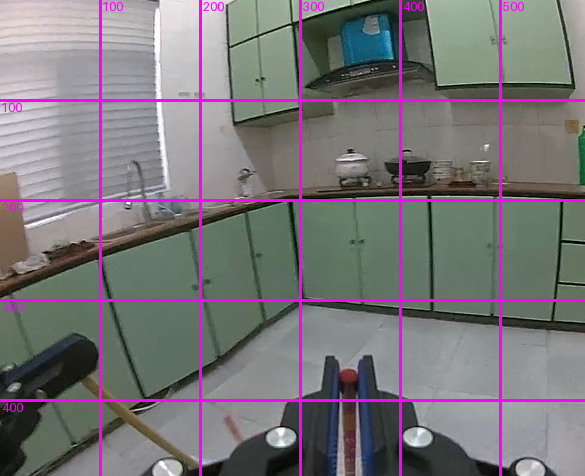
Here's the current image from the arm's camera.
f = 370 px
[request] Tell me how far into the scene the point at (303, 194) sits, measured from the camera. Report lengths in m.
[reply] Around 2.37m
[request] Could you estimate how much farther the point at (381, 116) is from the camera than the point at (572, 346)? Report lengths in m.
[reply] Around 1.10m
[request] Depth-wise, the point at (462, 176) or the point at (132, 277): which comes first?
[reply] The point at (132, 277)
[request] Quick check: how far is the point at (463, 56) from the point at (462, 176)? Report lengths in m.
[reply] Around 0.71m
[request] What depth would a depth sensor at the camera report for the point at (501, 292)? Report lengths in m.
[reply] Around 1.74m
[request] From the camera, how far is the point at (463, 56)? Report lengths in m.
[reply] Around 1.66m
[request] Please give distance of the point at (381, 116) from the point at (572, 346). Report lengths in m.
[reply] Around 1.97m
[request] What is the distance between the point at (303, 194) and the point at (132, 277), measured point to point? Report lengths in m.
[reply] Around 1.25m
